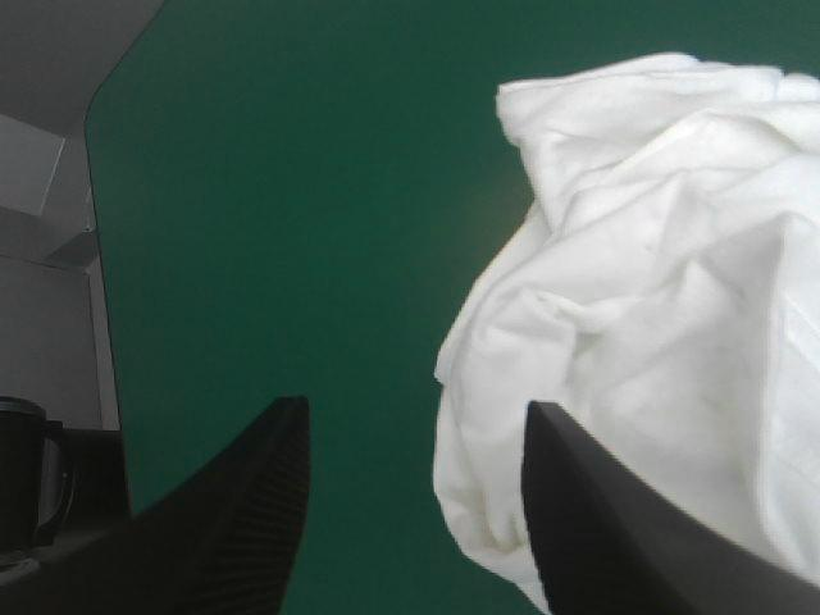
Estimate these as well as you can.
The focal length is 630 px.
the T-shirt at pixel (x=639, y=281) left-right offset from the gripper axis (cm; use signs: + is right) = 7.6
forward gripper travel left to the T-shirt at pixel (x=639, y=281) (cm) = 9.7
